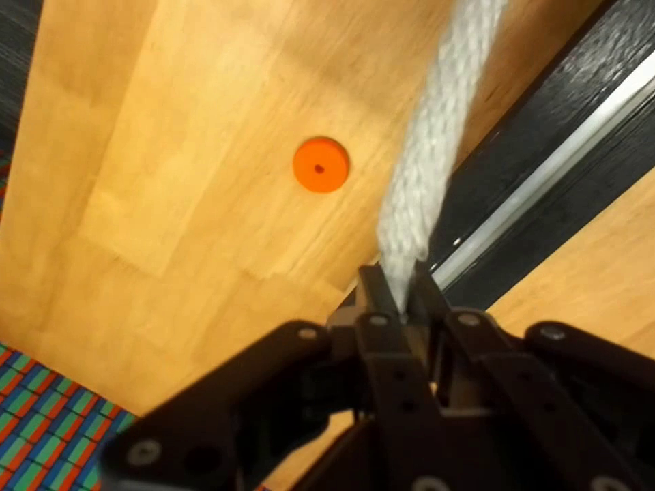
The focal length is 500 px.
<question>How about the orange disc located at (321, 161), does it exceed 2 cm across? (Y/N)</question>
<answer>Y</answer>
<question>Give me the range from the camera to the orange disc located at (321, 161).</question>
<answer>About 32.4 cm.</answer>
